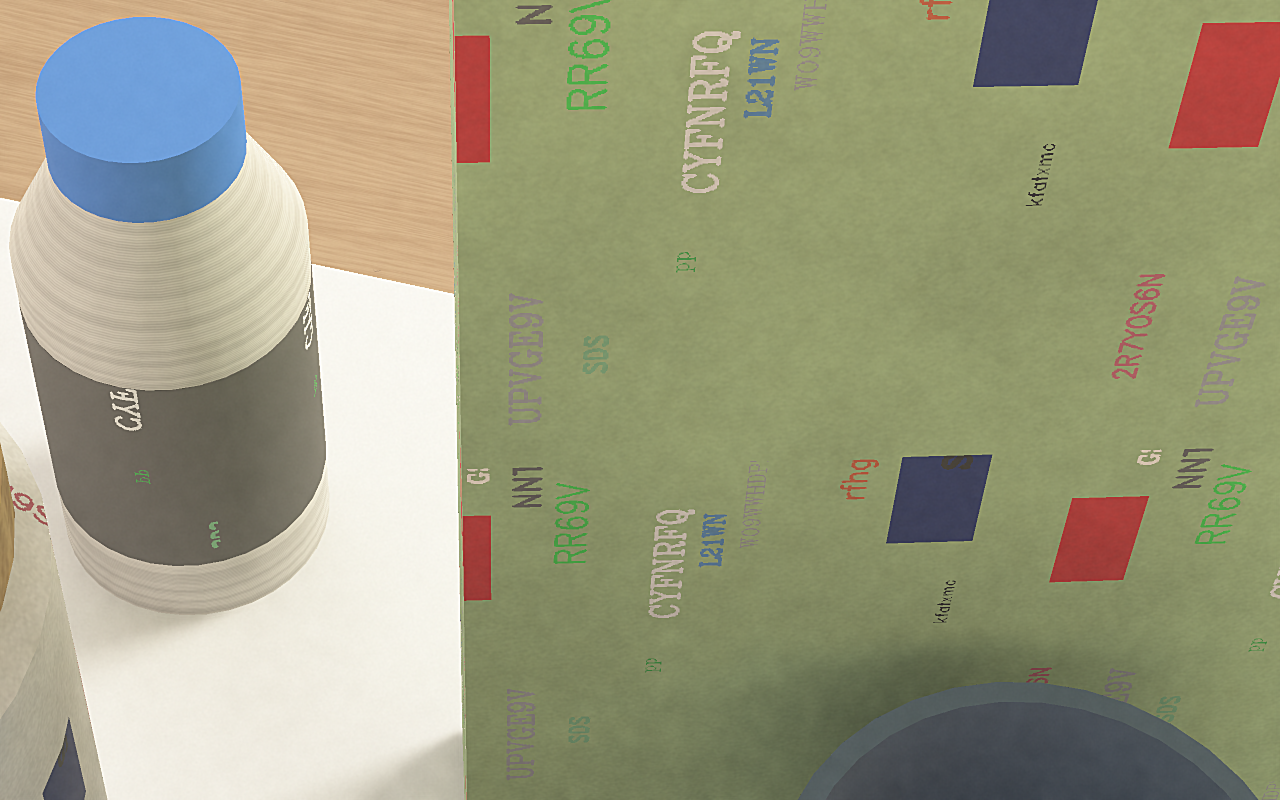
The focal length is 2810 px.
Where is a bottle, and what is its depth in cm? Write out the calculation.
Position in the image: (170, 323)
Edge pixels: (27, 343), (313, 287)
Size in pixels = sqrt((313 - 27)**2 + (343 - 287)**2) = 291 px
Real size ~ 4.5 cm
Distance = focal length * real size / size in pixels = 2810 * 4.5 / 291 = 43.5 cm
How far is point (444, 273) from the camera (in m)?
1.588
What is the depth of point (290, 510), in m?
0.474
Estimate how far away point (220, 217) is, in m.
0.421
